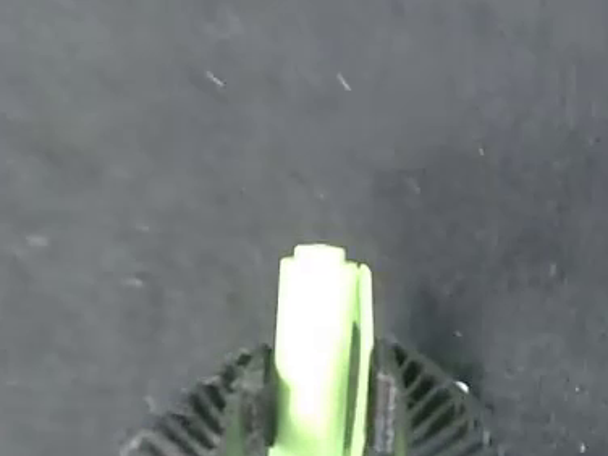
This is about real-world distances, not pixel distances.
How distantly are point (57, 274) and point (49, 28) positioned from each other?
0.050 meters

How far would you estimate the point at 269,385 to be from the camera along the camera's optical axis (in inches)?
4.69

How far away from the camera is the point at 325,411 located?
0.121 meters

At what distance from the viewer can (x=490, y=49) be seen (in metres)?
0.144

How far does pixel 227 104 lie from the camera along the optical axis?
152 mm

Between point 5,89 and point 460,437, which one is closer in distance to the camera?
point 460,437

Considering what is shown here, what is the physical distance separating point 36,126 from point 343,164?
6.3 centimetres

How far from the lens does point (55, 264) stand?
0.161m

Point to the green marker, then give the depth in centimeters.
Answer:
(317, 401), 12.0 centimeters

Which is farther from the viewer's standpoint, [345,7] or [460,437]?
[345,7]

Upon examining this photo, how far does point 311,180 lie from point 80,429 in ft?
0.250

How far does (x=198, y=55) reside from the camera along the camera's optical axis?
151 millimetres

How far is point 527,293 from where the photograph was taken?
150 millimetres

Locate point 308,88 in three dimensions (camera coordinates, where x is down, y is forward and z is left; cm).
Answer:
(-2.8, 14.9, -0.1)

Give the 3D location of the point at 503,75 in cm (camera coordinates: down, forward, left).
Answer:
(-3.0, 14.5, -4.0)

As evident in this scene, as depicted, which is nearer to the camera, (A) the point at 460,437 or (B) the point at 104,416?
(A) the point at 460,437

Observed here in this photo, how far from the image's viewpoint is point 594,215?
0.147 metres

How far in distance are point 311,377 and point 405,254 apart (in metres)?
0.042
